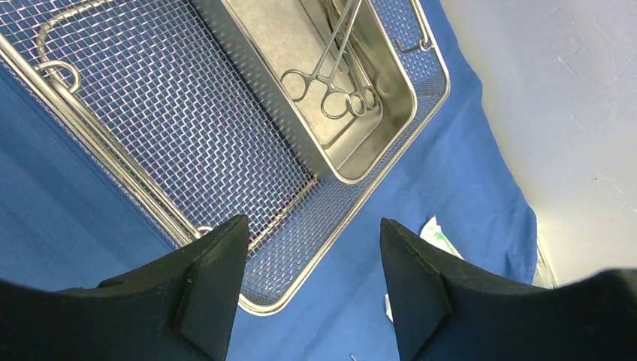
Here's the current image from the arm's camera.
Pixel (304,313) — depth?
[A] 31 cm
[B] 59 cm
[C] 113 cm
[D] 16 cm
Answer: [A]
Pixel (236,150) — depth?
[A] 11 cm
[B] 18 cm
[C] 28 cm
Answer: [C]
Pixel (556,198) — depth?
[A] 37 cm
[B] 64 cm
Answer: [B]
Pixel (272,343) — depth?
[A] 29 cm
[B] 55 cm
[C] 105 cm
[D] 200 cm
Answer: [A]
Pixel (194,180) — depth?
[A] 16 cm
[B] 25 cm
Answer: [B]
